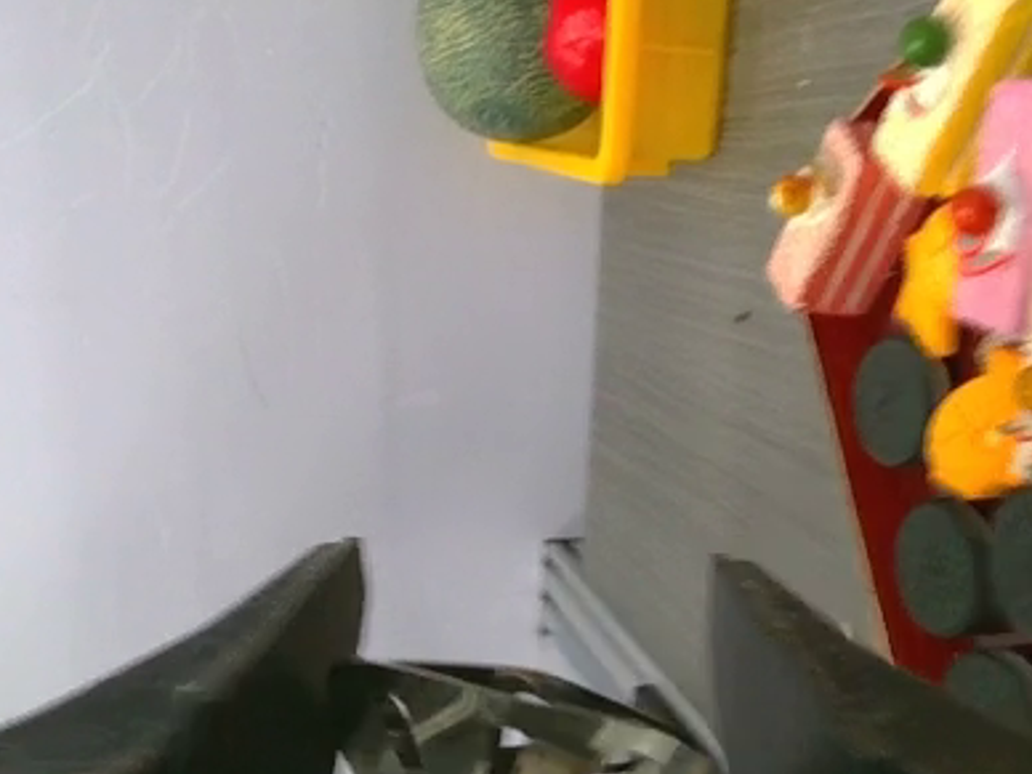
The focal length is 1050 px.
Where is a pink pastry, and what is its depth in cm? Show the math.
Pixel: (852, 219)
Endpoints: (792, 308), (872, 157)
Size in the image = √((872 - 792)² + (308 - 157)²) = 171 px
Physical size ≈ 6.2 cm
Distance = focal length × physical size / size in the image = 1050 × 6.2 / 171 = 38.1 cm
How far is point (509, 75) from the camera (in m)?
0.567
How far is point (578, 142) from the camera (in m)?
0.591
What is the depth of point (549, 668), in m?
0.820
